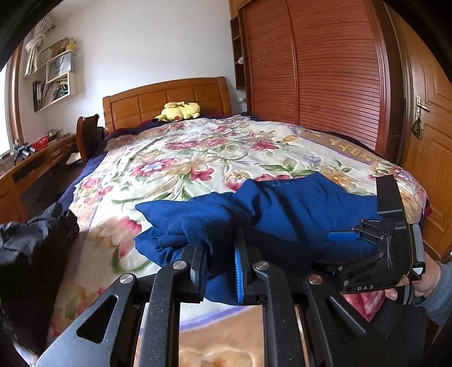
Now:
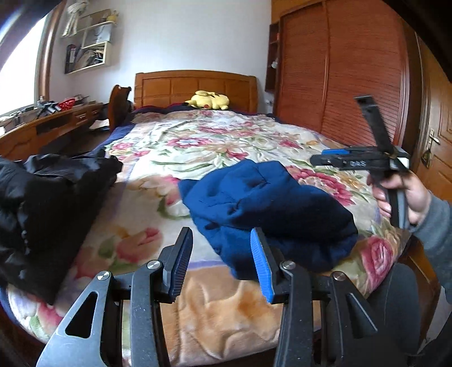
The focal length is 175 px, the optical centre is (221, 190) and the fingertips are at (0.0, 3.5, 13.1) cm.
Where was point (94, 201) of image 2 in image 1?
[52, 265]
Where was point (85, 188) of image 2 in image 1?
[39, 258]
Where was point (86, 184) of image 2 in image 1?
[38, 255]
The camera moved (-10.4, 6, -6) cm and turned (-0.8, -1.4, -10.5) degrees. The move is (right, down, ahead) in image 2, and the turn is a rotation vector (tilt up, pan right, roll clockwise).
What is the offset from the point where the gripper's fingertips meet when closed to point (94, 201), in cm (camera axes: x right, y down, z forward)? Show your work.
Match in image 1: (52, 265)
Lens distortion: too large to triangulate
Estimated depth ≈ 25.7 cm
Right of the camera ≈ -23.1 cm
Down from the camera ≈ 2.0 cm
Offset = (right, down, depth) - fingertips = (-23.1, 2.0, 25.7) - (0.0, 3.5, 13.1) = (-23.1, -1.5, 12.6) cm
Would closing now pinch that exact spot? no
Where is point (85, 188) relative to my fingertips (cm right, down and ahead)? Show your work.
Match in image 1: (39, 258)
Lens distortion: too large to triangulate
Estimated depth ≈ 21.7 cm
Right of the camera ≈ -21.6 cm
Down from the camera ≈ -0.3 cm
Offset = (right, down, depth) - fingertips = (-21.6, -0.3, 21.7) - (0.0, 3.5, 13.1) = (-21.6, -3.8, 8.6) cm
Would closing now pinch that exact spot? no
